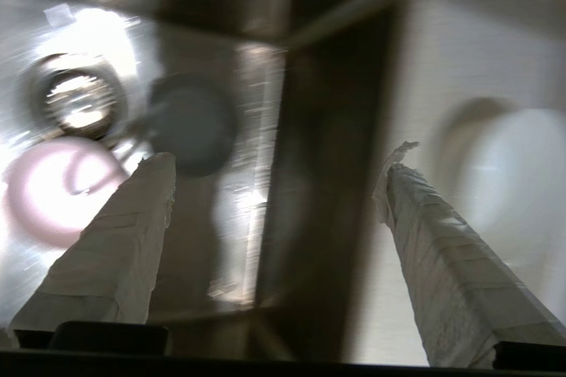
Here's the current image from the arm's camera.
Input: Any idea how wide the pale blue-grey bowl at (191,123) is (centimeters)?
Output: Roughly 11.0 centimeters
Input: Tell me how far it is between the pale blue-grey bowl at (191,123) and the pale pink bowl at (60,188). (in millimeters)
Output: Roughly 164 millimeters
